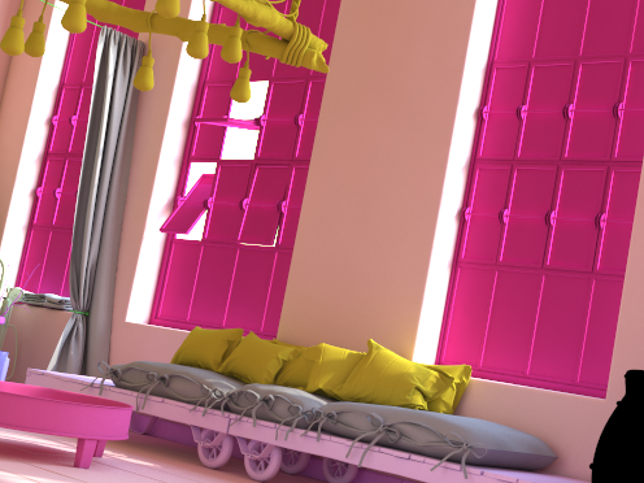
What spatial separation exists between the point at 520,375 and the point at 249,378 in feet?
4.89

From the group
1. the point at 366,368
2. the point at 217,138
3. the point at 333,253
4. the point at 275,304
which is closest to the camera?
the point at 366,368

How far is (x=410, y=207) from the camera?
21.4 ft

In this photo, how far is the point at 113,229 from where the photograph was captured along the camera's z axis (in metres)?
8.33

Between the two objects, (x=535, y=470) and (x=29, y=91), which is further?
(x=29, y=91)

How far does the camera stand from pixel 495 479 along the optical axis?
4.79 m

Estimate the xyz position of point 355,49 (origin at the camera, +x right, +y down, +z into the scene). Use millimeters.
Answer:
(207, -1177, 7107)

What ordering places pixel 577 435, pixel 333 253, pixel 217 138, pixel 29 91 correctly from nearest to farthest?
pixel 577 435
pixel 333 253
pixel 217 138
pixel 29 91

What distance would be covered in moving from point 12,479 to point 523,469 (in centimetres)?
229

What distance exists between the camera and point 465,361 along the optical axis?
631 cm

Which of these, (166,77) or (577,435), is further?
(166,77)

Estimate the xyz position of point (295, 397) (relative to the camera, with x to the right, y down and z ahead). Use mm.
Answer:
(-130, 784, 5809)

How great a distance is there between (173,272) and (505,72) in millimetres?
2932

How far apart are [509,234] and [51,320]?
393 cm

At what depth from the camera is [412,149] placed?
6.61m

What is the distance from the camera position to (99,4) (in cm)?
593

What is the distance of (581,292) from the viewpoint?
5.89 m

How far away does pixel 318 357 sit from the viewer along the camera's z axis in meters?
6.11

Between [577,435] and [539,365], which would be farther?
[539,365]

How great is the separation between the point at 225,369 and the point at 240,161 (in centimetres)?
186

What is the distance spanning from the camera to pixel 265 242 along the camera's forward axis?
7565 mm

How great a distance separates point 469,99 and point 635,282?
1.63 metres

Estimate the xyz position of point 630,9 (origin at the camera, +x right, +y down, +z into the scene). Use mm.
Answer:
(1644, -1240, 6033)
